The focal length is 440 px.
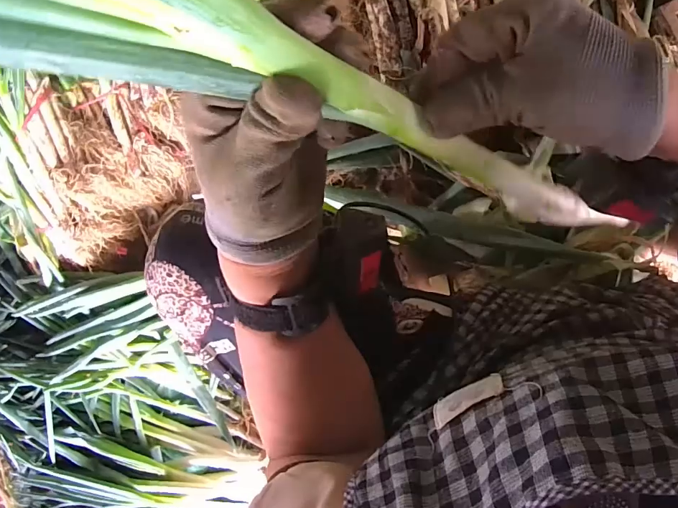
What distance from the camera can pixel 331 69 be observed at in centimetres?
15.7

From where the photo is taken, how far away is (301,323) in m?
0.27

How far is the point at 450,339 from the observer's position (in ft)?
1.28

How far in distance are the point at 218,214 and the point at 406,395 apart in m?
0.25

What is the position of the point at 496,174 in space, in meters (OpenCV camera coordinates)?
(0.091, -0.046, 0.241)

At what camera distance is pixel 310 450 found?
0.34m

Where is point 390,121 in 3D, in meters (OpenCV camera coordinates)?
(0.021, -0.057, 0.183)

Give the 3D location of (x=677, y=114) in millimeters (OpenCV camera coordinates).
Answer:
(150, -62, 148)

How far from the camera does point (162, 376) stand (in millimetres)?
883

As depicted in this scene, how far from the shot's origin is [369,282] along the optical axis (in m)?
0.30

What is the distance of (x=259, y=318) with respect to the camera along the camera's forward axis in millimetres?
266

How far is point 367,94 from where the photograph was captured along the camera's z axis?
170mm

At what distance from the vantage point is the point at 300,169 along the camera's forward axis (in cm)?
20.8
